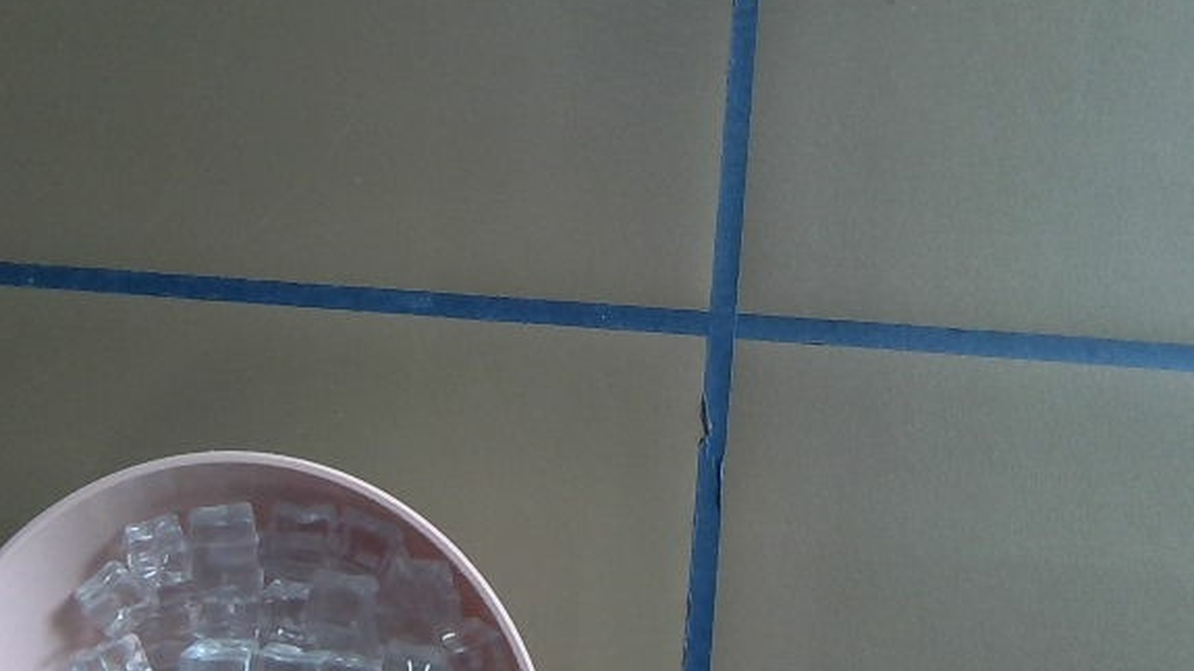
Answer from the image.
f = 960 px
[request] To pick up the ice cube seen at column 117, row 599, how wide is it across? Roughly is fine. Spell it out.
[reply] Two centimetres
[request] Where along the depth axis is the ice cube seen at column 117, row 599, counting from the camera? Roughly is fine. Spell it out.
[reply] Thirty-four centimetres
